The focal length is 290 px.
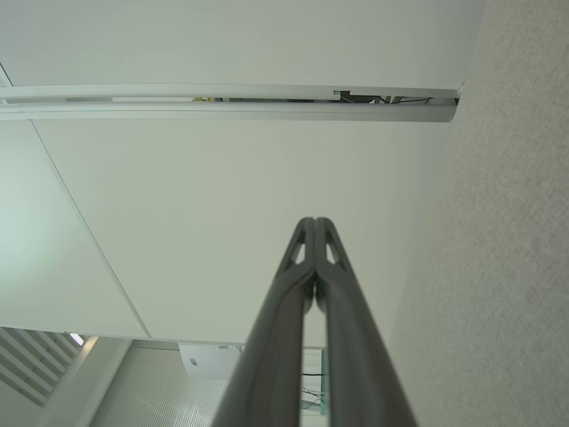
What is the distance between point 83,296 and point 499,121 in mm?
1491

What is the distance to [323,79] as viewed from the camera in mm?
613

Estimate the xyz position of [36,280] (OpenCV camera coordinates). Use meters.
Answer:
(-0.991, 0.270, 1.248)

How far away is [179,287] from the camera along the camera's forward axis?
1.110m

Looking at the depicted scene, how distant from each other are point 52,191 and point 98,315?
632mm

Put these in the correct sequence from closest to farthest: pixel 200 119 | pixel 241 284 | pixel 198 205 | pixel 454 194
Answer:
pixel 454 194, pixel 200 119, pixel 198 205, pixel 241 284

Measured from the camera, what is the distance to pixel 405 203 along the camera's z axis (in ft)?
2.454

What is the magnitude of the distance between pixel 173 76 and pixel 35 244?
2.898ft

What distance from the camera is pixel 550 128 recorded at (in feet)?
0.528

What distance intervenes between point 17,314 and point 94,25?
1.440 metres

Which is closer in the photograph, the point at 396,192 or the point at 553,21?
the point at 553,21

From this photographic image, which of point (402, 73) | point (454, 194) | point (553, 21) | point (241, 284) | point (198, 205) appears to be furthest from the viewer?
point (241, 284)

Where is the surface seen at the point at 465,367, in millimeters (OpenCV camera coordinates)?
(177, 152, 264)

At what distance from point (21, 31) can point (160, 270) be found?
74.2cm

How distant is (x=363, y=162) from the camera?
0.701 meters

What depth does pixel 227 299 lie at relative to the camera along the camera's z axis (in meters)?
1.111

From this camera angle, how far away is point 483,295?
23.6 cm

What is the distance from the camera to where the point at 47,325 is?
55.07 inches

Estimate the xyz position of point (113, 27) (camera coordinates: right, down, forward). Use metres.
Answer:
(-0.365, -0.398, 0.645)

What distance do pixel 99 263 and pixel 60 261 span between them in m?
0.168

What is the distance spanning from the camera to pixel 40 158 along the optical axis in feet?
2.920
